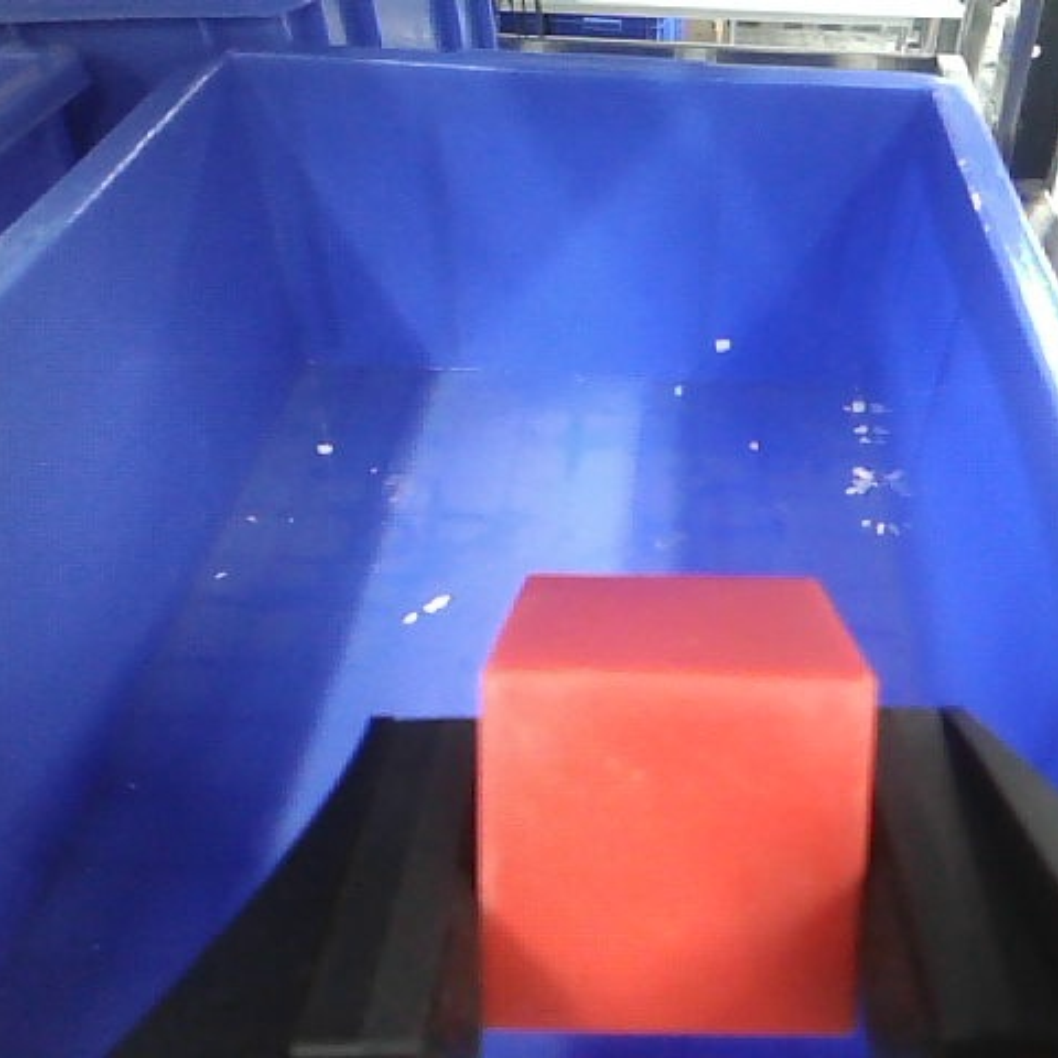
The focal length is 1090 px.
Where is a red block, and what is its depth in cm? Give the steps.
Position in the image: (675, 807)
Endpoints: (477, 806), (871, 806)
Span in the image = 871 − 477 = 394 px
Actual span ≈ 3.5 cm
Distance from the camera = focal length × actual span / span in the image = 1090 × 3.5 / 394 = 9.7 cm
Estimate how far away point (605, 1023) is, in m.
0.101
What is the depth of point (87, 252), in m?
0.392
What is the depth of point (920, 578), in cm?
47.7
